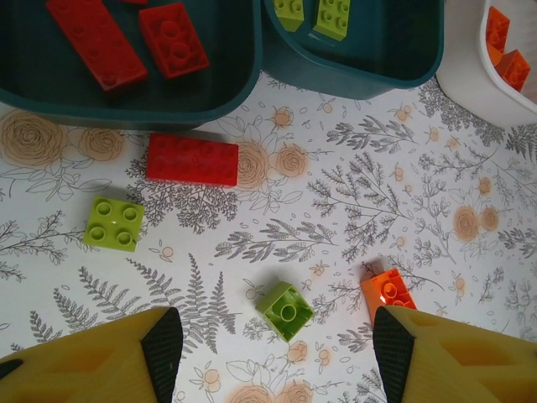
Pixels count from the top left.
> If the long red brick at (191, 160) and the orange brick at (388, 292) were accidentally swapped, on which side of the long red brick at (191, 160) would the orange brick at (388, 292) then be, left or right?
Left.
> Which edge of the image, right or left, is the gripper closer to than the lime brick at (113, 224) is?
Right.
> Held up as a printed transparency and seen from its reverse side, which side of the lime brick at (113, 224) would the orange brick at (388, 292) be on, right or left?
Left.
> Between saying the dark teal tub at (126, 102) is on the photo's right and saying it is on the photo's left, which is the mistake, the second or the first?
The first.
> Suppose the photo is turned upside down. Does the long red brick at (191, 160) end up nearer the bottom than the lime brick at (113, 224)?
Yes.
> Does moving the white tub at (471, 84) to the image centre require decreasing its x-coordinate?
Yes.
